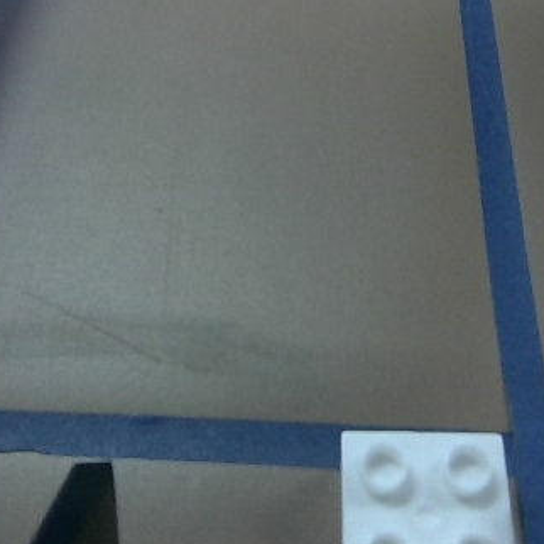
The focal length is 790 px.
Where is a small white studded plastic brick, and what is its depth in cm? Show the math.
Position in the image: (428, 511)
Endpoints: (343, 517), (511, 517)
Size in pixels = 511 - 343 = 168 px
Actual size ≈ 3.1 cm
Depth = focal length · actual size / size in pixels = 790 · 3.1 / 168 = 14.6 cm
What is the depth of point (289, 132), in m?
0.228
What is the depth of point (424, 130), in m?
0.226
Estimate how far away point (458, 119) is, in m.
0.228
